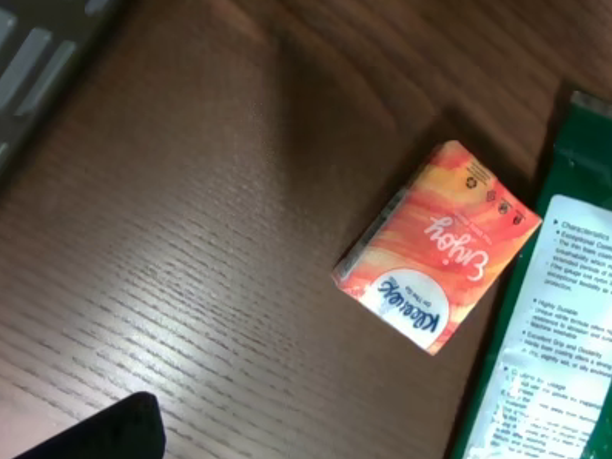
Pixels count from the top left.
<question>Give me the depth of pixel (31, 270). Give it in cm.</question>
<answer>Roughly 22.0 cm from the viewpoint.</answer>
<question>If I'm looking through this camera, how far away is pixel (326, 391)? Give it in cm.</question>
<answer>Around 23.2 cm.</answer>
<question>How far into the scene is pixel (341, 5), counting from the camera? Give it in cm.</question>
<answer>It's 21.0 cm away.</answer>
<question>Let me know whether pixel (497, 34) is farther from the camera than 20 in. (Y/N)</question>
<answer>N</answer>
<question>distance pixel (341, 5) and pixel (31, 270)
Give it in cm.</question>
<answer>About 16.7 cm apart.</answer>
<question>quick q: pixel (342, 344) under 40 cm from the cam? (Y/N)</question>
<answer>Y</answer>
